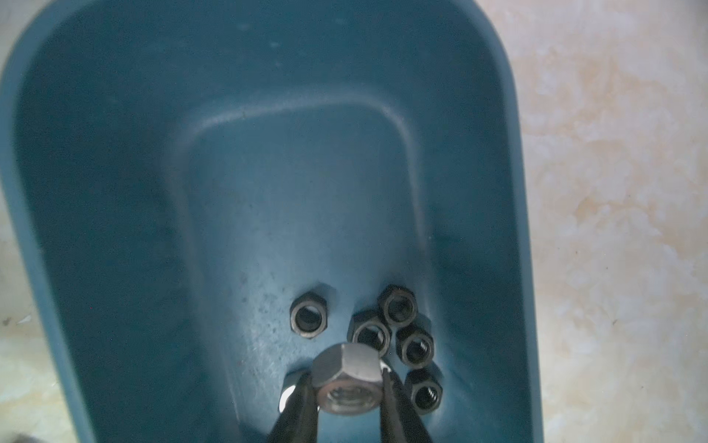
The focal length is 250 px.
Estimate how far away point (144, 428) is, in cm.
10.0
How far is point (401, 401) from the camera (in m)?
0.076
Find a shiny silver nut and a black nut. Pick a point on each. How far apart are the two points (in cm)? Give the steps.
Shiny silver nut: pixel (396, 302), depth: about 15.2 cm
Black nut: pixel (370, 333), depth: about 15.1 cm
Offset in the image plane: about 2.4 cm
Depth offset = 15.2 - 15.1 = 0.1 cm
Total distance = sqrt(offset in the image plane^2 + depth offset^2) = sqrt(2.4^2 + 0.1^2) = 2.4 cm
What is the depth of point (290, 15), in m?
0.092
